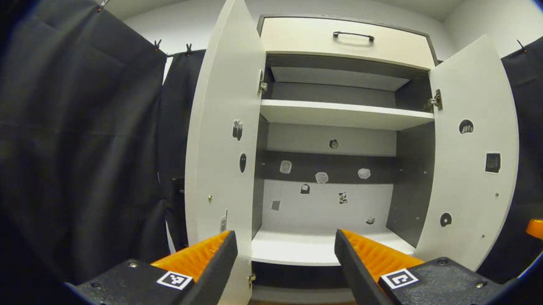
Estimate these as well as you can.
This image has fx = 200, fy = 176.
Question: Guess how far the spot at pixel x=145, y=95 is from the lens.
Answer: about 873 millimeters

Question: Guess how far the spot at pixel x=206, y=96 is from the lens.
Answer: about 208 millimeters

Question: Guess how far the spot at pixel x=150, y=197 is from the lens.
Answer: about 924 millimeters

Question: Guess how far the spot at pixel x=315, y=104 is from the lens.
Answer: about 418 millimeters

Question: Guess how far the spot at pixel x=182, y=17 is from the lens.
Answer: about 1217 millimeters

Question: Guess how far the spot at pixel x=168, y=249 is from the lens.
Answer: about 988 millimeters

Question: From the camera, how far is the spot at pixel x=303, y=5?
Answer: about 1129 millimeters

